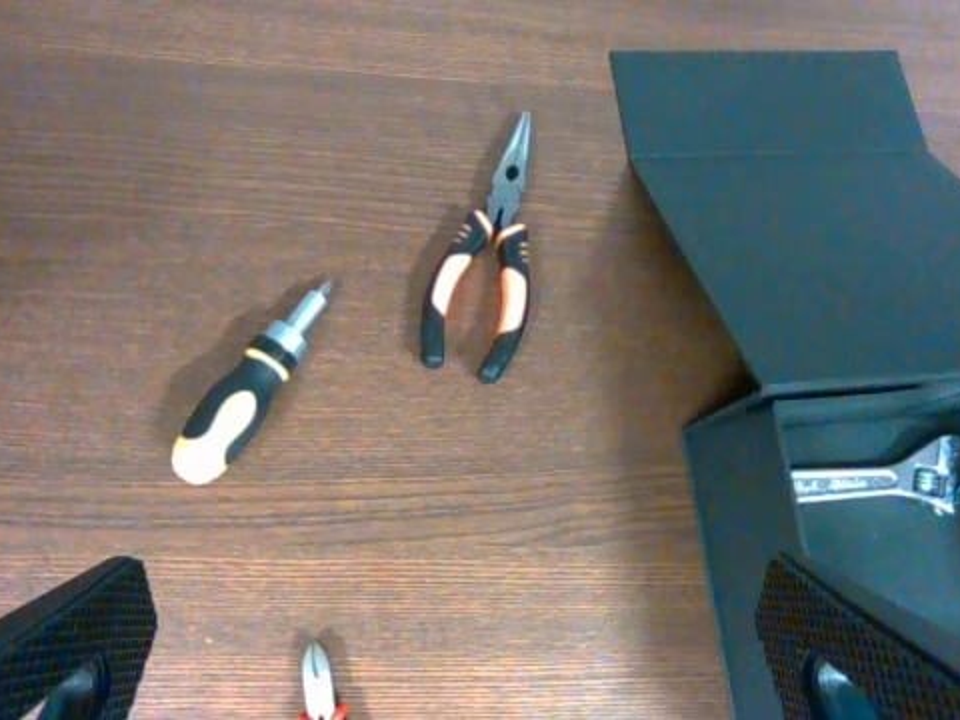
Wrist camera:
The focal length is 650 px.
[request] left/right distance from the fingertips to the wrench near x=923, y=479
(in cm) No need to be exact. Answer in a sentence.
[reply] The off-center distance of the wrench near x=923, y=479 from the gripper centerline is 25 centimeters right.
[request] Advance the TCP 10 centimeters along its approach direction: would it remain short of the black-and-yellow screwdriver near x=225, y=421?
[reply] Yes
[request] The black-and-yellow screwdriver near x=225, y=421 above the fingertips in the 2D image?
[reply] Yes.
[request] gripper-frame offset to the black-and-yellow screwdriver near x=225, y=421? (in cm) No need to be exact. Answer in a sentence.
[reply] The fingertips will meet the black-and-yellow screwdriver near x=225, y=421 after a gripper-frame move of 11 centimeters left, 8 centimeters down and 18 centimeters forward.
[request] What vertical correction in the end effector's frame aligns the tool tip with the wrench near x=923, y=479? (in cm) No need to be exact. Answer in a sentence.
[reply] The up/down offset of the wrench near x=923, y=479 from the tool axis, in the end effector's frame, is 14 centimeters down.
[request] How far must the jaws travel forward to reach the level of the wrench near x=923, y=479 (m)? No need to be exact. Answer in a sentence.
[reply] The along-axis distance from the fingertips to the wrench near x=923, y=479 works out to 0.21 meters.
